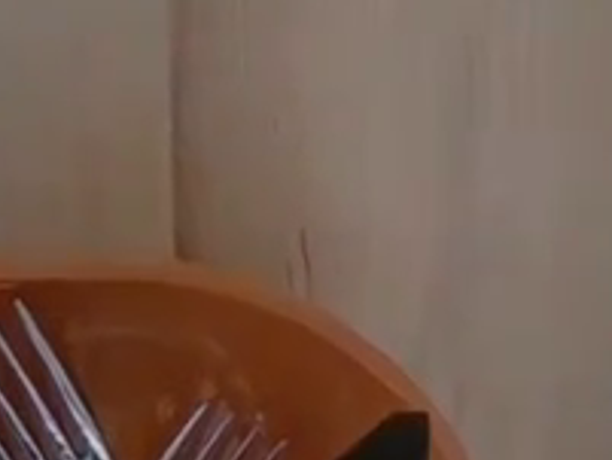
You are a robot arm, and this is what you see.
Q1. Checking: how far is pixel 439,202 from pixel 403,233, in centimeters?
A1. The distance is about 1.2 centimeters.

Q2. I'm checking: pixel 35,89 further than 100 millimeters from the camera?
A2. Yes

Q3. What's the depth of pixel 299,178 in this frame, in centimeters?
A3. Somewhere near 24.8 centimeters.

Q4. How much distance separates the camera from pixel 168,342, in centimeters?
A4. 23.9 centimeters, roughly.

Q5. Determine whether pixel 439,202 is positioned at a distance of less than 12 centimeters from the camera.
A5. No

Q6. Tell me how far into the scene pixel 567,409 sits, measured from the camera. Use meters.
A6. I'd estimate 0.260 meters.

